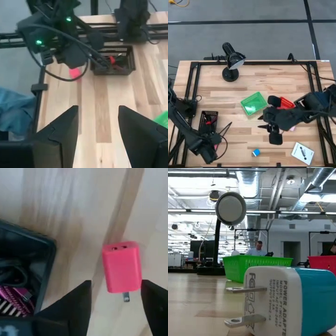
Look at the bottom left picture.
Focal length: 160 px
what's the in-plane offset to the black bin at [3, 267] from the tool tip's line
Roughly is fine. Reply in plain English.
In the plane at right angles to the fingers, the tool must move to align with the black bin at [3, 267] by 10 centimeters to the left and 0 centimeters up.

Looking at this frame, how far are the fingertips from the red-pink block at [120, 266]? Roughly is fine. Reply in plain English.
Right now, the red-pink block at [120, 266] is 3 centimeters from the gripper tips.

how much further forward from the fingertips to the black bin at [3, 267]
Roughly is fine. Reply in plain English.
Along where the gripper points, the separation between its tips and the black bin at [3, 267] is 3 centimeters.

